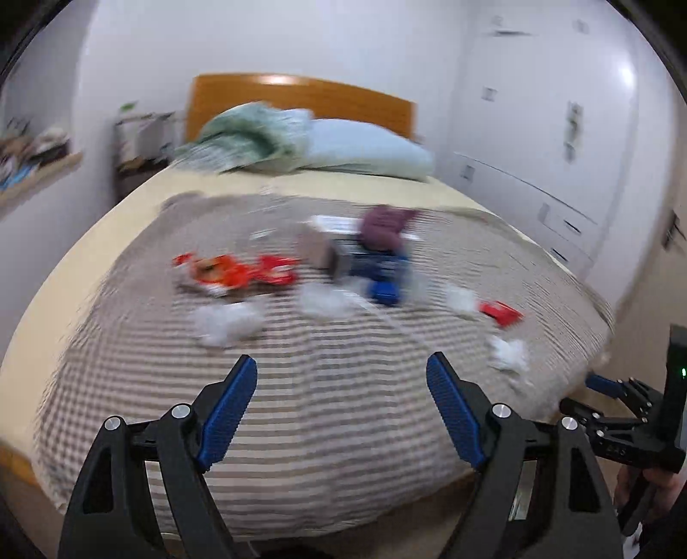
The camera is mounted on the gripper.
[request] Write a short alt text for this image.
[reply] A gripper with blue pads faces a bed strewn with wrappers and crumpled white items.
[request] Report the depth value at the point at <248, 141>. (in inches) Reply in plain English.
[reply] By my estimate, the point at <248, 141> is 34.7 in from the camera.
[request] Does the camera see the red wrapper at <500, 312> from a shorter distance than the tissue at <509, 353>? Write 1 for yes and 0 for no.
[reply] 0
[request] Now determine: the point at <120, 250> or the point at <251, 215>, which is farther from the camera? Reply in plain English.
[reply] Looking at the point at <120, 250> and the point at <251, 215>, the one further back is the point at <251, 215>.
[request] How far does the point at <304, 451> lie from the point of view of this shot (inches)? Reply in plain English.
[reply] The point at <304, 451> is at a depth of 7.4 in.
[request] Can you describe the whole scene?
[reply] A bed with a wooden headboard stands in a pale room beside white built-in cupboards. Red wrappers, crumpled white pieces and other small items lie on its striped cover, with a pillow and a green bundle of fabric at the head. Two black gripper fingers with blue pads reach in from the bottom, and part of another gripper is visible at the right.
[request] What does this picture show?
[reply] It shows a bed with a striped grey cover and a scatter of small items on it, seen past the dark jaws of a gripper.
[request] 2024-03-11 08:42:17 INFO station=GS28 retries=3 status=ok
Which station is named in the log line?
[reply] GS28
